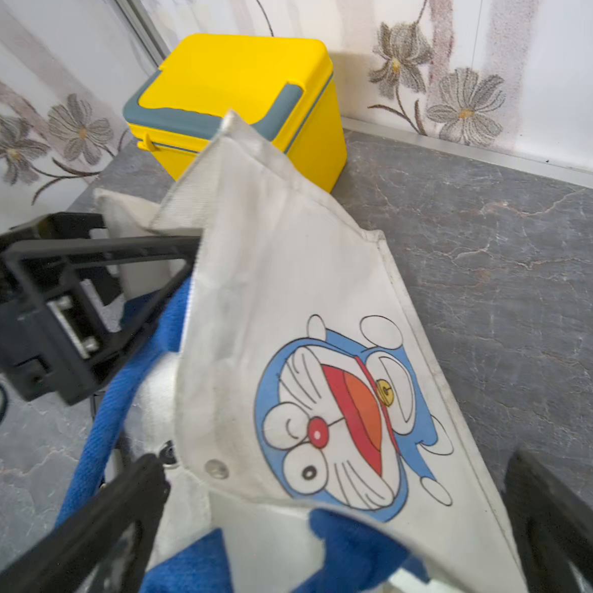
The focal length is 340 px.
Input: What's the sideways correction so the jaws line up with the yellow box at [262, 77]?
A: left: 0.071 metres
B: right: 0.071 metres
Output: A
Input: What's the image-vertical offset of the yellow box from the gripper's line in the wrist camera?
A: up: 0.108 metres
B: down: 0.108 metres
Output: A
Input: Along the approach direction, how far must the gripper still advance to reach the yellow box?
A: 1.033 metres
B: 0.198 metres
C: 0.344 metres
D: 0.596 metres
Output: C
